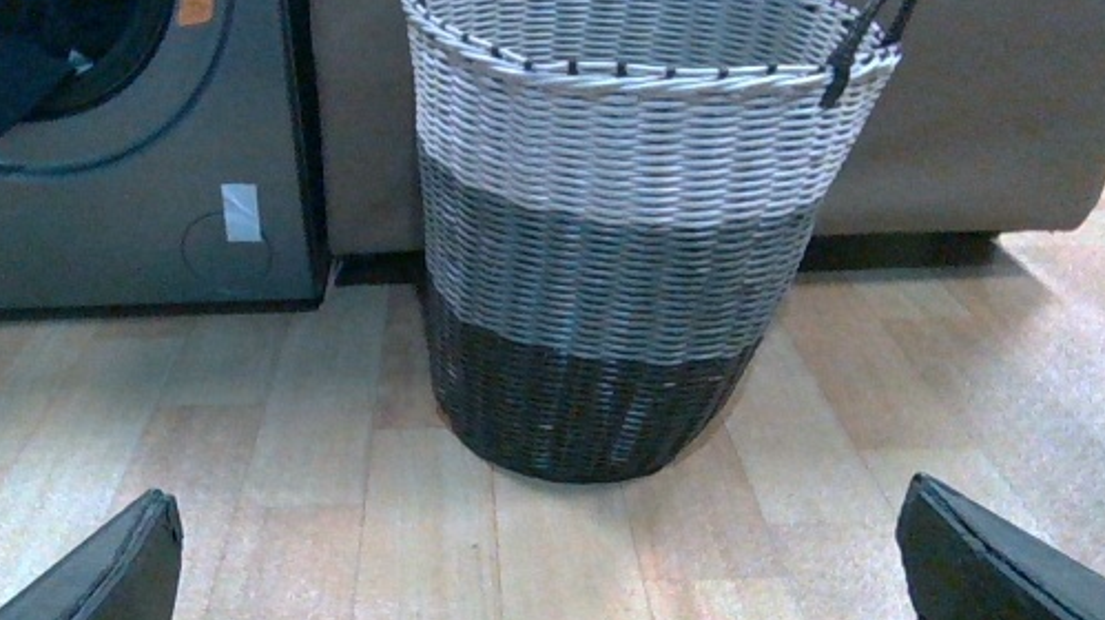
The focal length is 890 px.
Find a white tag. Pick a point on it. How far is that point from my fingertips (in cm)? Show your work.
Where the fingertips would meet: at (512, 505), depth: about 10.0 cm
White tag: at (238, 195), depth: about 100.9 cm
Forward = object depth - fingertip depth = 100.9 - 10.0 = 90.9 cm
Right of the fingertips: about -24.3 cm
Down from the fingertips: about -15.0 cm
Distance = sqrt(forward^2 + right^2 + down^2) = sqrt(90.9^2 + (-24.3)^2 + (-15.0)^2) = 95.3 cm
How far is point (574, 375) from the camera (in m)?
0.773
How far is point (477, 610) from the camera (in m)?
0.733
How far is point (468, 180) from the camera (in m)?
0.730
